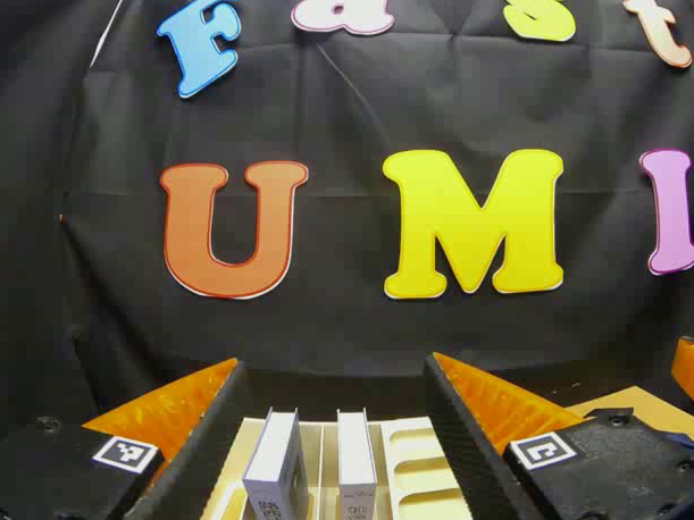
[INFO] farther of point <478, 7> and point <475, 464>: point <478, 7>
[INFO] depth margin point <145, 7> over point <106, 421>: 480 mm
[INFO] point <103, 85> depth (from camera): 562 mm
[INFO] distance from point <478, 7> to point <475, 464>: 806 mm
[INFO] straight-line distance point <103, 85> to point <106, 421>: 809 mm
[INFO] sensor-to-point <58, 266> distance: 575 mm
